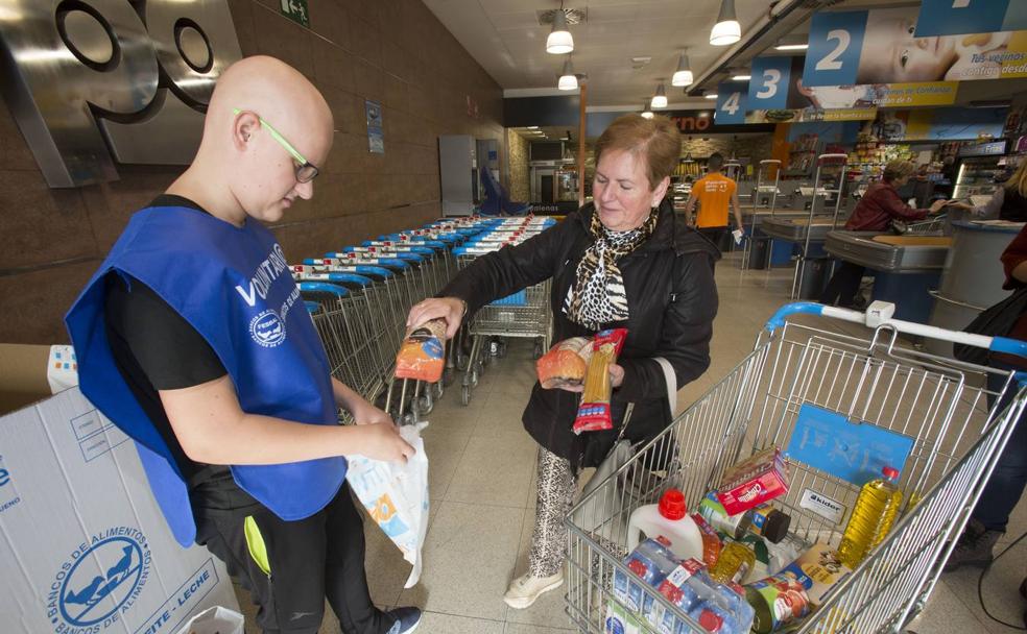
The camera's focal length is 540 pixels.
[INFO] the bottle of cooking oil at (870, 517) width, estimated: 90 millimeters
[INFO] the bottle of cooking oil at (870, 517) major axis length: 227 millimeters
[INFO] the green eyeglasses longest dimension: 177 millimeters
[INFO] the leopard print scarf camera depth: 1322 millimeters
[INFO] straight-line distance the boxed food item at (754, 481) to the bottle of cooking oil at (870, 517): 245 millimeters
